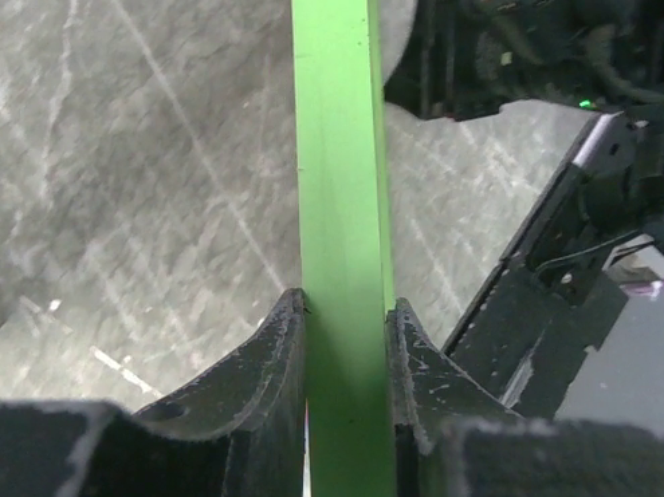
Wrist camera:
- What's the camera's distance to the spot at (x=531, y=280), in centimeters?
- About 51.3 centimeters.
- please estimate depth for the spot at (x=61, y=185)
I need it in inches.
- About 16.6 inches.
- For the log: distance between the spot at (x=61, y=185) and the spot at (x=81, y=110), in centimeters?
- About 5.7 centimeters.
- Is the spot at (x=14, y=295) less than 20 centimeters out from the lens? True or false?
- False.
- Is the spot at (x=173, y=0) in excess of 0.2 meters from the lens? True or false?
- True.
